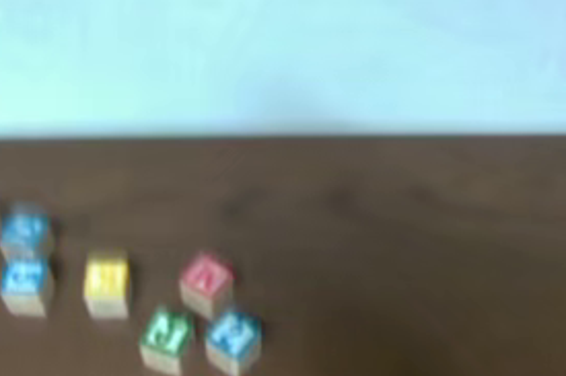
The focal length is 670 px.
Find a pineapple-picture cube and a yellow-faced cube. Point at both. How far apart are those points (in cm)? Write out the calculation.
Pineapple-picture cube: at (167, 337), depth ≈ 47.3 cm
Yellow-faced cube: at (108, 266), depth ≈ 50.6 cm
Gap in the image plane ≈ 7.1 cm
Depth gap = 50.6 - 47.3 = 3.3 cm
Straight-line distance = sqrt(gap in the image plane^2 + depth gap^2) = sqrt(7.1^2 + 3.3^2) = 7.8 cm
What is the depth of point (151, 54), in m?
0.561
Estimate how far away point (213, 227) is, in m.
0.571
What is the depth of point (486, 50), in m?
0.568
